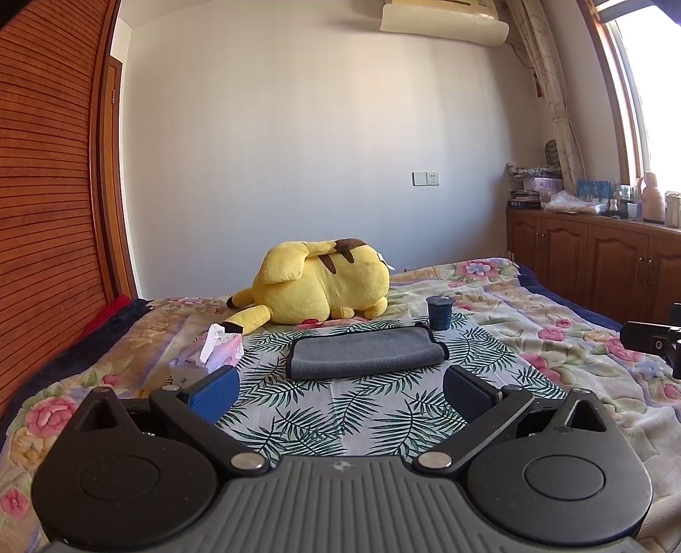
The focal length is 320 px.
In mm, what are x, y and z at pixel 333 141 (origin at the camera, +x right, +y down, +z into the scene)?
(-60, -873, 1661)

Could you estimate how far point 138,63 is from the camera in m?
1.334

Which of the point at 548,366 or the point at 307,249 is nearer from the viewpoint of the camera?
the point at 548,366

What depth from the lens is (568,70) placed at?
1.194 meters

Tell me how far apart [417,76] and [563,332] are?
173.0 centimetres

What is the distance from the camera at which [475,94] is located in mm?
1625

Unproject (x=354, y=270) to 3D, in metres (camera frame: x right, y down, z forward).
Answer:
(0.026, -0.064, 0.838)

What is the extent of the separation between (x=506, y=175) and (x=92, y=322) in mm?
2265

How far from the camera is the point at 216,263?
1.785 meters

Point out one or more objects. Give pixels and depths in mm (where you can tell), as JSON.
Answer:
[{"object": "grey towel", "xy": [366, 352], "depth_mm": 587}, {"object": "dark blue cup", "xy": [439, 313], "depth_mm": 671}, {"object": "leaf-print cloth", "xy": [341, 409], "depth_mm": 439}, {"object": "pink tissue box", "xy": [213, 353], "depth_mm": 515}, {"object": "yellow plush toy", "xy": [319, 283], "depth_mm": 832}, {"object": "slatted wardrobe", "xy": [47, 213]}]

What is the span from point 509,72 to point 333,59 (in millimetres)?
1229

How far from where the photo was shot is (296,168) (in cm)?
168.5

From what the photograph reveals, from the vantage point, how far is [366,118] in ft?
5.374

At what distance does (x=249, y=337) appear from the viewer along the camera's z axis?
2.345 feet

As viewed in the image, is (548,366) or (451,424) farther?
(548,366)

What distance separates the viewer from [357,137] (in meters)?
1.665

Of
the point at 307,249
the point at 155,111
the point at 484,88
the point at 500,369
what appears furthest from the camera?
the point at 484,88

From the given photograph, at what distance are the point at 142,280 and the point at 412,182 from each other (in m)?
1.801
